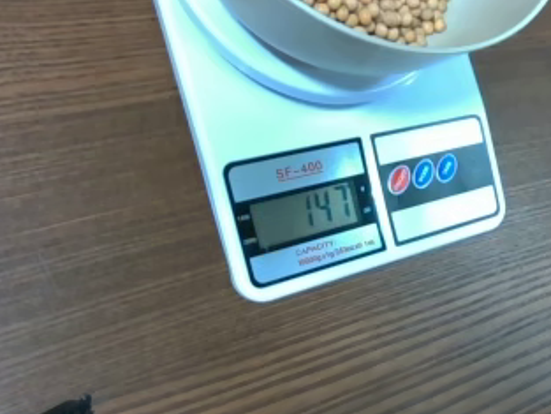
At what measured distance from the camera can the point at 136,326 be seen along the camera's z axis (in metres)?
0.252

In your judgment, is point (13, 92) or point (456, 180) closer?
point (13, 92)

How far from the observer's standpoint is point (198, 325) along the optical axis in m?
0.258

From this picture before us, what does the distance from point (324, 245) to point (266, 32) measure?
0.096 metres

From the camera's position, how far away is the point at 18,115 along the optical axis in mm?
257

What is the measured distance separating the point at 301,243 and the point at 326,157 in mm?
41

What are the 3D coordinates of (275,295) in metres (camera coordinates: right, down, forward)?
(0.001, 0.039, 0.255)

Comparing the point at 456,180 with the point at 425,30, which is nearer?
the point at 425,30

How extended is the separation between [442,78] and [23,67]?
191 millimetres

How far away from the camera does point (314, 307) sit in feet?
0.894

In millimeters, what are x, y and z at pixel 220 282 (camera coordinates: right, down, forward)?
(-23, 34, 264)

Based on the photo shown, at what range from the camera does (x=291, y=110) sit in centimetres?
26.3

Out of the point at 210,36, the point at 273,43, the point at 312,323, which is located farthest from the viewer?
the point at 312,323

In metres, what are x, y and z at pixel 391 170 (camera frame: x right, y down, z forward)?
(0.057, -0.018, 0.275)

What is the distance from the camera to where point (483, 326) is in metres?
0.294

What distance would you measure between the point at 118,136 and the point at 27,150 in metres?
0.035

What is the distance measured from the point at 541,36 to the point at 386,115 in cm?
14.7

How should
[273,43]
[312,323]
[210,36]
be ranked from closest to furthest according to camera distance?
[273,43]
[210,36]
[312,323]

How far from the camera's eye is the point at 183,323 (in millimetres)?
257

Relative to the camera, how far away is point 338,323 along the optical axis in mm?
274

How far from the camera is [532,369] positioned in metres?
0.297

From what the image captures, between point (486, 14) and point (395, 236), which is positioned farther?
point (395, 236)

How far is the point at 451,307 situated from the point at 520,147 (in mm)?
108
